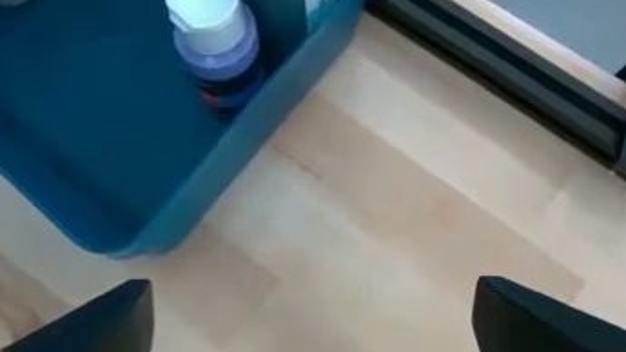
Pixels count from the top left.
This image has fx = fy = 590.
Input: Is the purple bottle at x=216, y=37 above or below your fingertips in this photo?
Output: above
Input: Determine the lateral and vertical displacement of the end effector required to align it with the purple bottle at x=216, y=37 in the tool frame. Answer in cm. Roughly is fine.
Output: left 3, up 4
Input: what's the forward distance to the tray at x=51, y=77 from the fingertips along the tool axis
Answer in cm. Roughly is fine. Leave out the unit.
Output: 23
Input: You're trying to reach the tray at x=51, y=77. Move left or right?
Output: left
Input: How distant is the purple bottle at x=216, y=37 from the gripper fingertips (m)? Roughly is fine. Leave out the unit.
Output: 0.14
